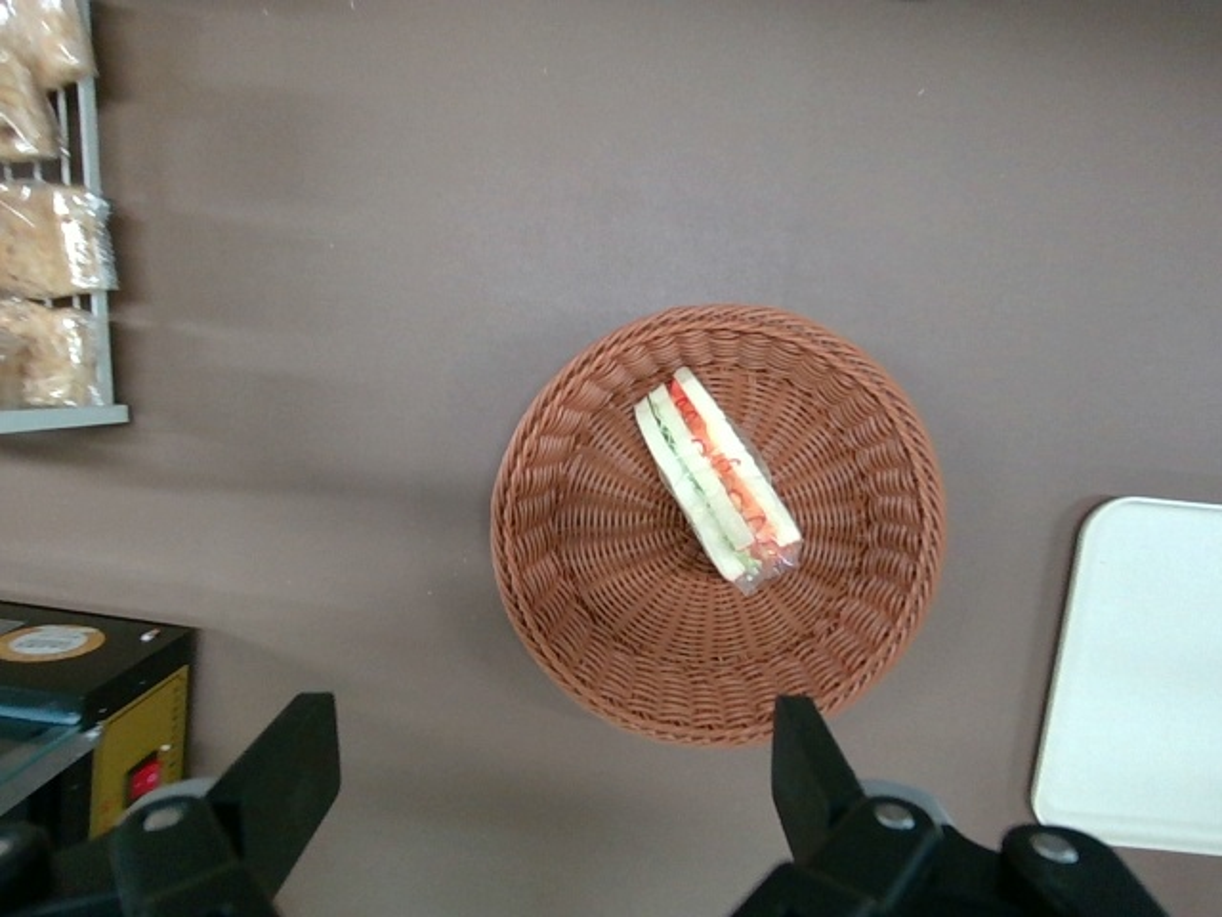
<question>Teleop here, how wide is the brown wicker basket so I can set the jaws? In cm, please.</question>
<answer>About 29.0 cm.</answer>
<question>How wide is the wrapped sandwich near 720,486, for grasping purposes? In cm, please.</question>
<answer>About 5.2 cm.</answer>
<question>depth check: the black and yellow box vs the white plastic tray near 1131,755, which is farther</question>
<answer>The white plastic tray.</answer>
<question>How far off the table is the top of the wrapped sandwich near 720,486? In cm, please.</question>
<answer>About 13.8 cm.</answer>
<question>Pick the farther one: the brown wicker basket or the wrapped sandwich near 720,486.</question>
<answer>The brown wicker basket.</answer>
